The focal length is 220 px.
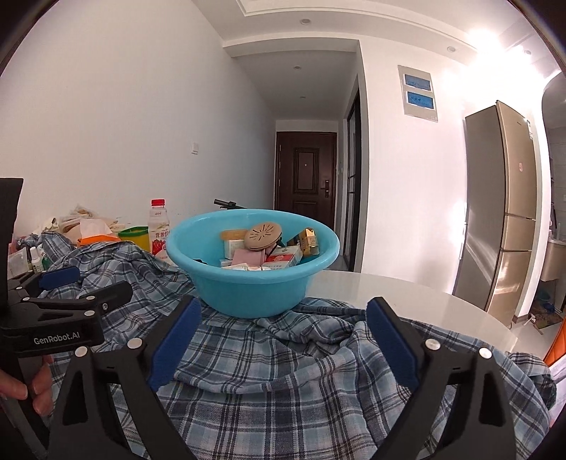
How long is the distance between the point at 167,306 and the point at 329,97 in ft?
11.161

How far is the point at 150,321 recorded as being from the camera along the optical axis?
28.8 centimetres

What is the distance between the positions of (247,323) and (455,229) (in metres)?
1.867

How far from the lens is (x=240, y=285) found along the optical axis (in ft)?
0.917

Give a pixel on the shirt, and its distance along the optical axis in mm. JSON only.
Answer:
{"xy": [283, 382], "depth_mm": 177}

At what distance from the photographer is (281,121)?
158.51 inches

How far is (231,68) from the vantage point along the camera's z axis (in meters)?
1.673

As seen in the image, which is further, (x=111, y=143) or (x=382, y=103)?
(x=382, y=103)

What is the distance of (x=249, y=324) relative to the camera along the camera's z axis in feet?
1.071

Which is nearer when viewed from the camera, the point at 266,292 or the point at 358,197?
the point at 266,292

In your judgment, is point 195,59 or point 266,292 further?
point 195,59

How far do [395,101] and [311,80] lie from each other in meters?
1.432

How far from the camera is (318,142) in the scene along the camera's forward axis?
13.109ft

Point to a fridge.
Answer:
(506, 212)

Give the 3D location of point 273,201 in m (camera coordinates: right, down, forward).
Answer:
(-0.176, -0.728, 4.347)

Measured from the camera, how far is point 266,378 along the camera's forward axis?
21.4 cm

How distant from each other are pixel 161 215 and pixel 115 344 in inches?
15.95

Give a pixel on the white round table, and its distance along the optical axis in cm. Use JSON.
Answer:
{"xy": [407, 301], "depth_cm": 40.0}

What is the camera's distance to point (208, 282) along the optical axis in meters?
0.296

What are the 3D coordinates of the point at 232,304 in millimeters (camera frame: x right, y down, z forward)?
(-74, 101, 309)
